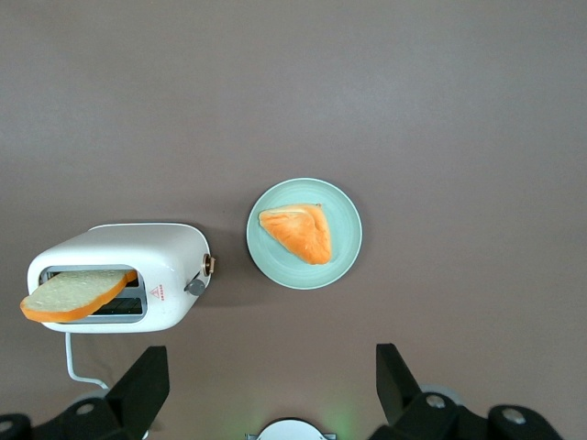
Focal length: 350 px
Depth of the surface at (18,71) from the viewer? Approximately 58.6 centimeters.
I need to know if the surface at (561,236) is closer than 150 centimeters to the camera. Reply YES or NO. YES.
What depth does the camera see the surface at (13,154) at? Approximately 61.5 centimeters.
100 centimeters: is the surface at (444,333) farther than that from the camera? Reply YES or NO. NO.
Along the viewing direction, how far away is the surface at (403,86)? Approximately 58.0 centimeters.
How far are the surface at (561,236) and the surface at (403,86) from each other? Approximately 39.4 centimeters.
